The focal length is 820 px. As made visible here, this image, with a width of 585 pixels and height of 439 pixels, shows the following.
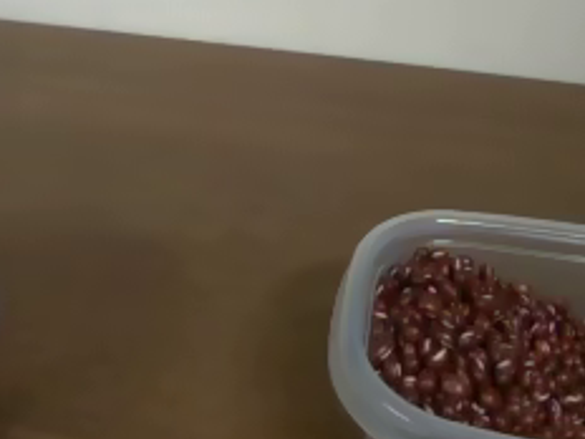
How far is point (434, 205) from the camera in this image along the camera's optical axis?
1.499 ft

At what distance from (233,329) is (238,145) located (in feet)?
0.54

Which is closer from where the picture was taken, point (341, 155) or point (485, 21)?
point (341, 155)

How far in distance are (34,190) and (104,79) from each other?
0.480 feet

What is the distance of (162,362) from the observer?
1.138ft

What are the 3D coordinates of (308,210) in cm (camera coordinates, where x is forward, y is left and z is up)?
(44.5, -0.9, 0.5)

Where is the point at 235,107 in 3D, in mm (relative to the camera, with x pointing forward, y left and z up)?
(542, 38, 75)

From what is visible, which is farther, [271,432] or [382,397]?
[271,432]

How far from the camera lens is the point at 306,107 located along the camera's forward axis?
1.796 ft

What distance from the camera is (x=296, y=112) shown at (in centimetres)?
54.3

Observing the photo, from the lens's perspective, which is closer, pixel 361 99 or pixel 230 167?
pixel 230 167

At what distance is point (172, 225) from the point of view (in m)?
0.43

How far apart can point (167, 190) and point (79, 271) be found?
0.08 metres

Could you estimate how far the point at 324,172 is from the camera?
1.573 ft

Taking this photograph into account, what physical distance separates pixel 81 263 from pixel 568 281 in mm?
223

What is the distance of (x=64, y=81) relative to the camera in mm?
562

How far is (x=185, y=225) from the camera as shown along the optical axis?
16.85 inches

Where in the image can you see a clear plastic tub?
(359, 369)
